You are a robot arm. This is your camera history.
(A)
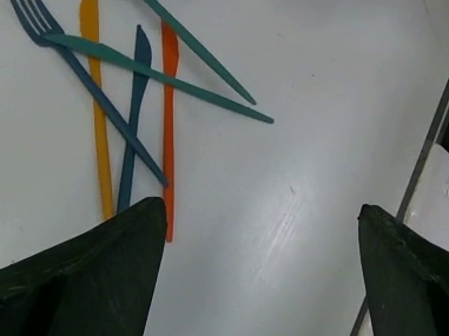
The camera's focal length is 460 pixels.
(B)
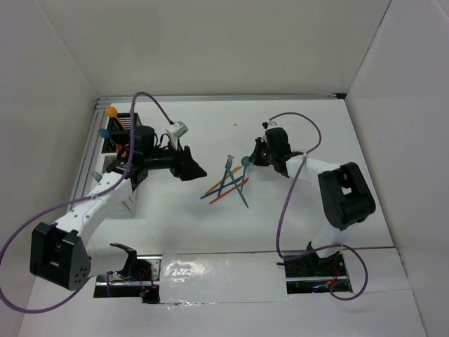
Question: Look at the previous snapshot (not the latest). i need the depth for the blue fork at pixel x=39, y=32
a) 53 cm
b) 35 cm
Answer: b

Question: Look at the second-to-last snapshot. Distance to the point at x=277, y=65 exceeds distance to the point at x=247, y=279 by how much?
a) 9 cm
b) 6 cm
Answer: b

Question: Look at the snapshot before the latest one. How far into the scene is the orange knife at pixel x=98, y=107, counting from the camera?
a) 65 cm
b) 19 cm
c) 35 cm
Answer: c

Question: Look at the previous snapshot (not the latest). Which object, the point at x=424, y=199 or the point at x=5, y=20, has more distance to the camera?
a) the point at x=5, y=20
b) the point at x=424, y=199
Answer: b

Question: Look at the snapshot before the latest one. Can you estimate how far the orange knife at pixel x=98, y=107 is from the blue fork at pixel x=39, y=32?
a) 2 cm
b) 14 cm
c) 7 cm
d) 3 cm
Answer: c

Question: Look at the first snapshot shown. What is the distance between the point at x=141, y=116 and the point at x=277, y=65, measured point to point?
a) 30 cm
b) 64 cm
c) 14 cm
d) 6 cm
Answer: c

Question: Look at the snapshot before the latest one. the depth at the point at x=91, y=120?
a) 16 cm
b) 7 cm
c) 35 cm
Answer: c

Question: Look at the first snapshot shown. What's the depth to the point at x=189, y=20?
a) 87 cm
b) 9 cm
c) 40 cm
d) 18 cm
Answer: c

